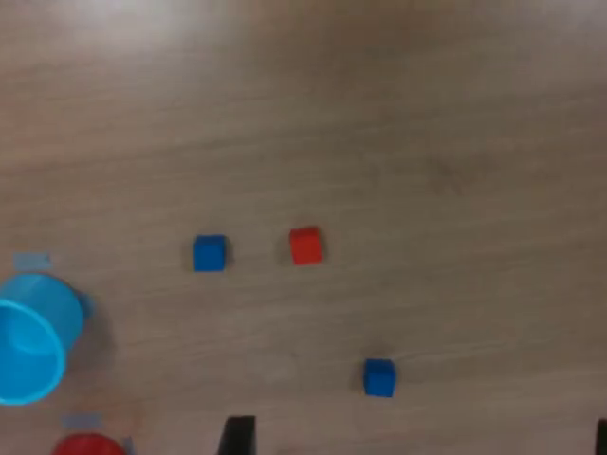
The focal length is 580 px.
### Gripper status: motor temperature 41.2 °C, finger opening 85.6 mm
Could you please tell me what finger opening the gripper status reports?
It reports 85.6 mm.

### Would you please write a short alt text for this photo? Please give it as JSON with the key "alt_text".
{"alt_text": "Small blocks and a blue cup on a brown surface, seen from above"}

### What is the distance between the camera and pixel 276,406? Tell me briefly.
Looking through the camera, pixel 276,406 is about 0.592 meters away.

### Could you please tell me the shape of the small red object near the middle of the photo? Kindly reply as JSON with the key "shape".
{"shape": "cube"}

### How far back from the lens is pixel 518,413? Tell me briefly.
In camera coordinates, pixel 518,413 has a depth of 0.602 meters.

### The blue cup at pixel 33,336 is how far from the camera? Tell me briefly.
The range from the camera to the blue cup at pixel 33,336 is 0.552 meters.

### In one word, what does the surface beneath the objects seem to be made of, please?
Wood

